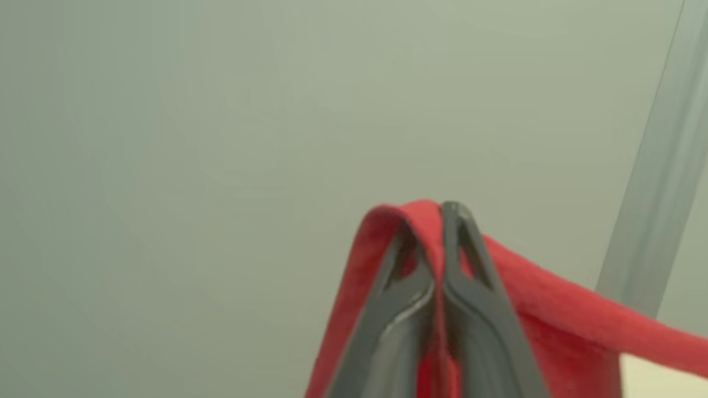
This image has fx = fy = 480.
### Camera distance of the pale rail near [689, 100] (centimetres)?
Around 41.2 centimetres.

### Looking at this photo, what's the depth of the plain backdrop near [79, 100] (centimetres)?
Around 39.6 centimetres.

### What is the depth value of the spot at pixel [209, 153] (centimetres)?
Around 40.6 centimetres.

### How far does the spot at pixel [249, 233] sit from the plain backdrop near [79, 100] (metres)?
Around 0.166 metres.

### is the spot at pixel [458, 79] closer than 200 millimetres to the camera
No.

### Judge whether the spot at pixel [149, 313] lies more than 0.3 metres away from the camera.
Yes.

